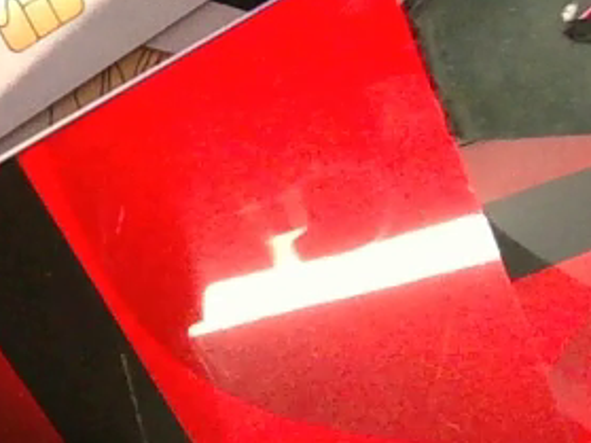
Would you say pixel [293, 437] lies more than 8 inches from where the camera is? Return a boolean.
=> false
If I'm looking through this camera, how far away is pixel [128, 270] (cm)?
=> Pixel [128, 270] sits about 8.9 centimeters away.
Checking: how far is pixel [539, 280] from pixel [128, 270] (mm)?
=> Looks like 59 millimeters.
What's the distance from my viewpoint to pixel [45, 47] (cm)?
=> I'd say 8.3 centimeters.
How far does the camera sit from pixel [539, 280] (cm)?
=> Roughly 12.6 centimeters.
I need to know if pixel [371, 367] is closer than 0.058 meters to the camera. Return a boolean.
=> false
